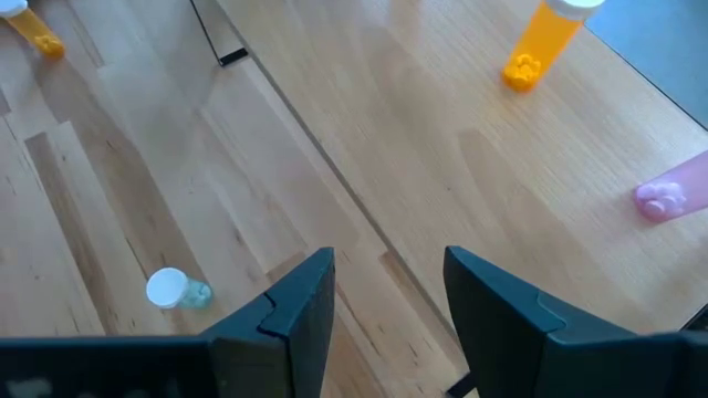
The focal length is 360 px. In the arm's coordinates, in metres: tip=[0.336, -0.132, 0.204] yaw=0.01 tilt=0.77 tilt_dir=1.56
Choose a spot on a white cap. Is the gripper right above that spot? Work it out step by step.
White cap: at (168, 282)
Going straight down, the gripper lands at: (369, 321)
Gap right in the image ≈ -0.144 m
Gap up in the image ≈ 0.019 m
Image right, in the arm's axes = (cos(yaw), sin(yaw)) = (cos(0.01), sin(0.01)) = (1.000, 0.010)
Image up, in the arm's axes = (-sin(yaw), cos(yaw)) = (-0.010, 1.000)
Move = gap right * image right + gap up * image up = -0.144 * (1.000, 0.010) + 0.019 * (-0.010, 1.000) = (-0.144, 0.018) m
New position = tip + move = (0.336, -0.132) + (-0.144, 0.018) = (0.192, -0.114) m
Distance to move = sqrt((-0.144)^2 + 0.018^2) = 0.145 m
Lined up (within 0.02 m)? 0.145 >= 0.02, so no
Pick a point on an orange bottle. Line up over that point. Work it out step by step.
Orange bottle: at (559, 18)
Going straight down, the gripper lands at: (369, 321)
Gap right in the image ≈ 0.082 m
Gap up in the image ≈ 0.116 m
Image right, in the arm's axes = (cos(yaw), sin(yaw)) = (cos(0.01), sin(0.01)) = (1.000, 0.010)
Image up, in the arm's axes = (-sin(yaw), cos(yaw)) = (-0.010, 1.000)
Move = gap right * image right + gap up * image up = 0.082 * (1.000, 0.010) + 0.116 * (-0.010, 1.000) = (0.081, 0.117) m
New position = tip + move = (0.336, -0.132) + (0.081, 0.117) = (0.417, -0.015) m
Distance to move = sqrt(0.081^2 + 0.117^2) = 0.142 m
Lined up to begin with (within 0.02 m)? 0.142 >= 0.02, so no
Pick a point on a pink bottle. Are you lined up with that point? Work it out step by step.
Pink bottle: at (672, 195)
Going straight down, the gripper lands at: (369, 321)
Gap right in the image ≈ 0.149 m
Gap up in the image ≈ 0.048 m
Image right, in the arm's axes = (cos(yaw), sin(yaw)) = (cos(0.01), sin(0.01)) = (1.000, 0.010)
Image up, in the arm's axes = (-sin(yaw), cos(yaw)) = (-0.010, 1.000)
Move = gap right * image right + gap up * image up = 0.149 * (1.000, 0.010) + 0.048 * (-0.010, 1.000) = (0.149, 0.049) m
New position = tip + move = (0.336, -0.132) + (0.149, 0.049) = (0.485, -0.083) m
Distance to move = sqrt(0.149^2 + 0.049^2) = 0.157 m
Lined up (within 0.02 m)? 0.157 >= 0.02, so no
